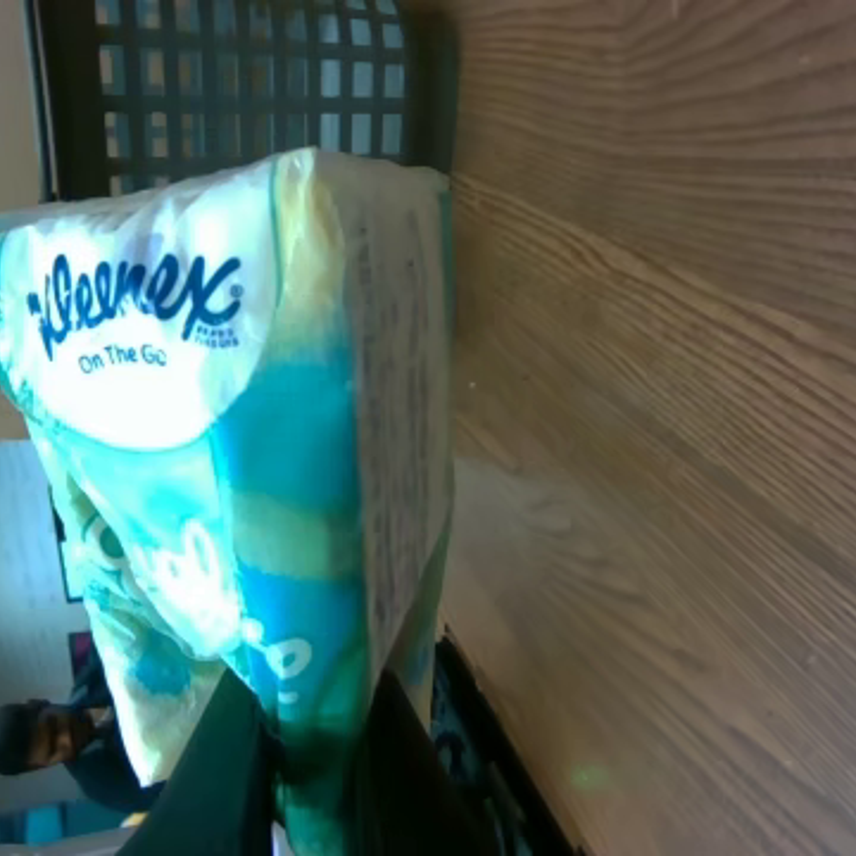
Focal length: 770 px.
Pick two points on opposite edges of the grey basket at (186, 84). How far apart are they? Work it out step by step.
Actual span ≈ 27.7 cm
Opposite edges: (36, 99), (452, 99)
Span in the image = 452 - 36 = 416 px
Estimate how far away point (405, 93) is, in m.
0.521
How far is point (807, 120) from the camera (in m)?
0.279
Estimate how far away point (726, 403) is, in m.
0.330
